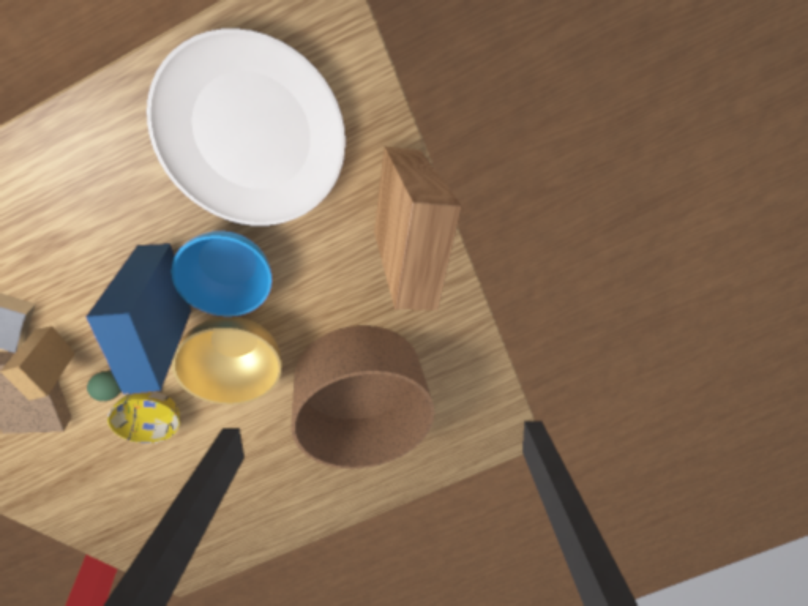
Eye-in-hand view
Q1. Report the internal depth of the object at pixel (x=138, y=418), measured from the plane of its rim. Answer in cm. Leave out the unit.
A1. 3.1

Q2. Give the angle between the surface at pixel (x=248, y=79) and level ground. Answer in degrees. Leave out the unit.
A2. 1

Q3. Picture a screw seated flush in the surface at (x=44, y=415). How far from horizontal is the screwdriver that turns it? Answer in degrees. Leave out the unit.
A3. 90

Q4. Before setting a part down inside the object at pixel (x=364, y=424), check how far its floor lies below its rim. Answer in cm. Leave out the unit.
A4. 8.7

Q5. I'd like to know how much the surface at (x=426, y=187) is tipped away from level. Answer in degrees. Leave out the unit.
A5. 90

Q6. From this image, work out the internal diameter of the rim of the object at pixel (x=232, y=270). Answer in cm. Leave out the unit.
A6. 9.8

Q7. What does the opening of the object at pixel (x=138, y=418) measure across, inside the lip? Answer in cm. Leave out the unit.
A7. 8.5

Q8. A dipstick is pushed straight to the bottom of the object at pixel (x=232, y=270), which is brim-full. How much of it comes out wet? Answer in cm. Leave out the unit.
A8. 3.7

